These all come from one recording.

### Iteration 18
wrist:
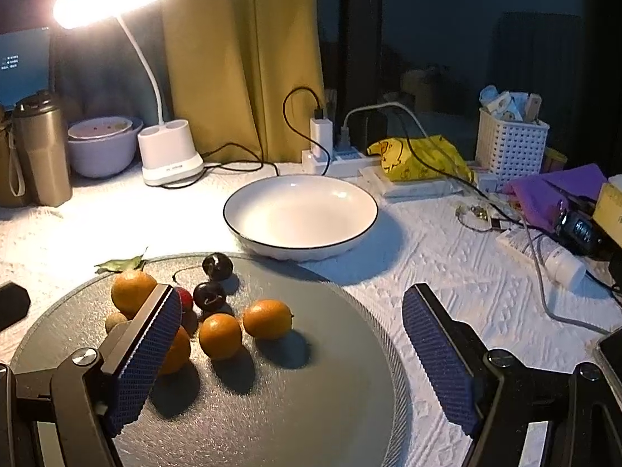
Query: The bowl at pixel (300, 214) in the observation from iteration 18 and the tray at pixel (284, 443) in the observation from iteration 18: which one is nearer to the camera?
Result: the tray
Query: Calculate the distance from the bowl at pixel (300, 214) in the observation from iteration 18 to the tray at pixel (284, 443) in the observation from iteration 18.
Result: 11.2 inches

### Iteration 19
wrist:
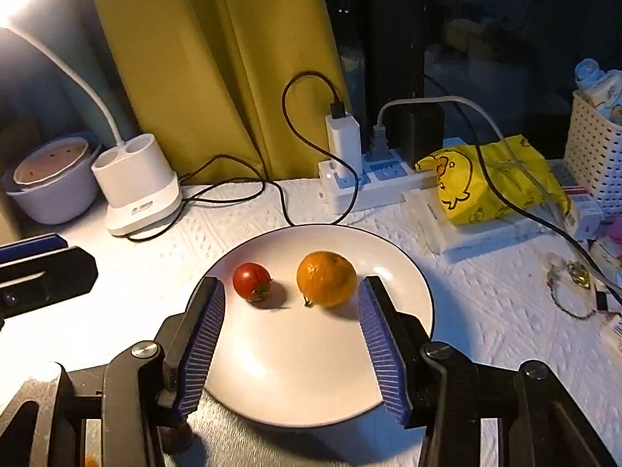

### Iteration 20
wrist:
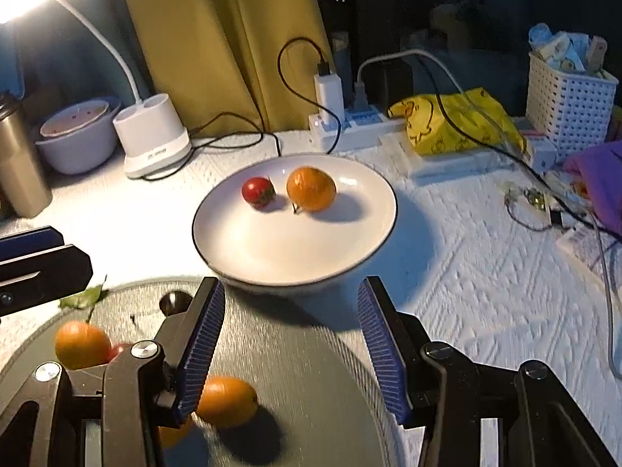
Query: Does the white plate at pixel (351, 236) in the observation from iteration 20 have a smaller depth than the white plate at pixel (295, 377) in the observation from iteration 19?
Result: no
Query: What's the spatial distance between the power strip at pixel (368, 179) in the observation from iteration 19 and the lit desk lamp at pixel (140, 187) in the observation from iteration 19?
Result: 10.5 inches
